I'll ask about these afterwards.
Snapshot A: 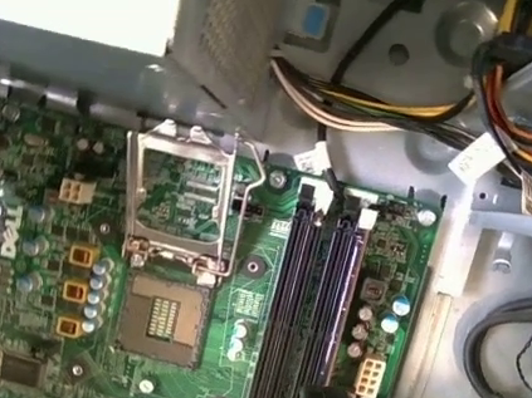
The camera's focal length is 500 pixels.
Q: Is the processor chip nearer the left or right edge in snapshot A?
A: Left
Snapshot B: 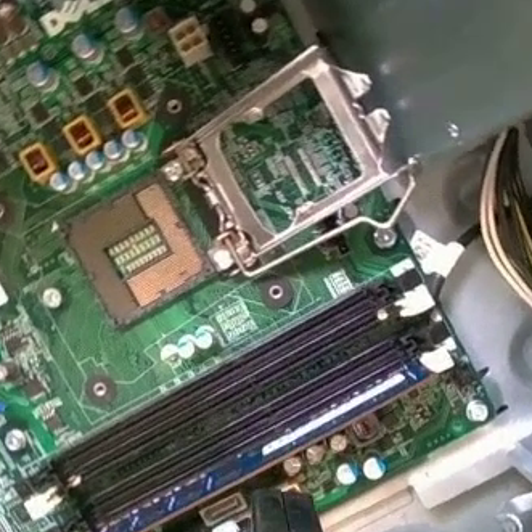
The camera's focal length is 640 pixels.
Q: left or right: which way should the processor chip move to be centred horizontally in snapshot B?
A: Right
